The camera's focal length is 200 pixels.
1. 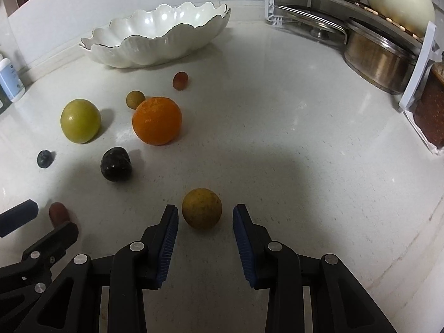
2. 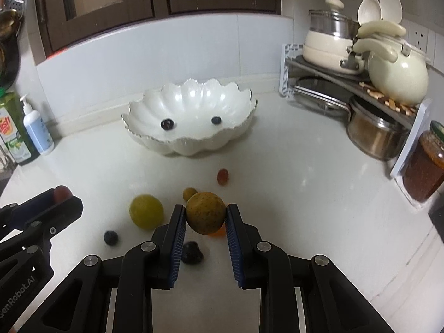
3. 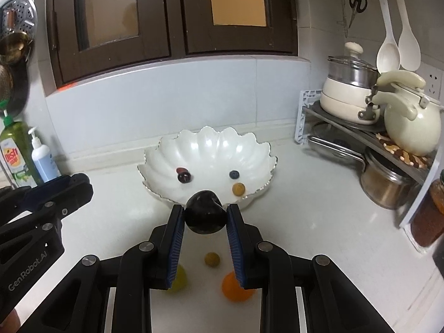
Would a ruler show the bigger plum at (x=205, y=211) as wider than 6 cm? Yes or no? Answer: No
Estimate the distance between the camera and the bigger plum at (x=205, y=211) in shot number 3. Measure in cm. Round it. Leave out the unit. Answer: 11
